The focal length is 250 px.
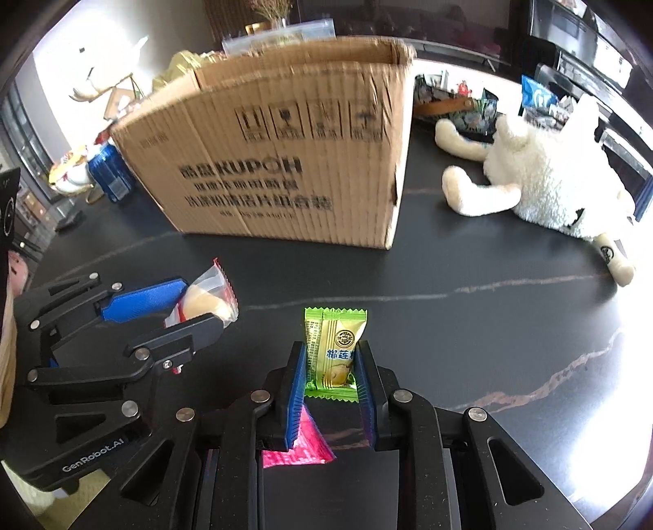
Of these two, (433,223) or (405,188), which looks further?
(405,188)

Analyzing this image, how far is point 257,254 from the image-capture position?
22.4 cm

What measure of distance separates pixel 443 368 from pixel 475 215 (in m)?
0.158

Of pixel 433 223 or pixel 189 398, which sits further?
pixel 433 223

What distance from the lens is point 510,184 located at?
0.197 metres

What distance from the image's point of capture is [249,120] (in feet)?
0.382

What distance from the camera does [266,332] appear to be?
0.187 metres

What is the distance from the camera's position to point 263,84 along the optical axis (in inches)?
3.75

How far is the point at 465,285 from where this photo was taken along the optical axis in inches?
7.49

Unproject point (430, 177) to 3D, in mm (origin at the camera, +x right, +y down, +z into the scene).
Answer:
(117, -120, 259)

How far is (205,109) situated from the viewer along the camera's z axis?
10.9 centimetres

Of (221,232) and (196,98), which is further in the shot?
(221,232)

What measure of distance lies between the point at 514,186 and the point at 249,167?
0.248m

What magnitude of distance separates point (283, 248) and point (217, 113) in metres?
0.134

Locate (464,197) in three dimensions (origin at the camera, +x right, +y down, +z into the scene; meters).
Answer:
(0.127, -0.078, 0.205)

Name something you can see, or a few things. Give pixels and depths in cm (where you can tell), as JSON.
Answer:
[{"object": "pink packet", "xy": [303, 448], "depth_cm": 12.2}, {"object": "green snack packet", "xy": [332, 351], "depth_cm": 11.6}, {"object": "white plush toy", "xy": [542, 178]}]

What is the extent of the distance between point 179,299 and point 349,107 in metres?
0.147

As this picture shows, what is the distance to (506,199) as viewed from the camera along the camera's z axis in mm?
200
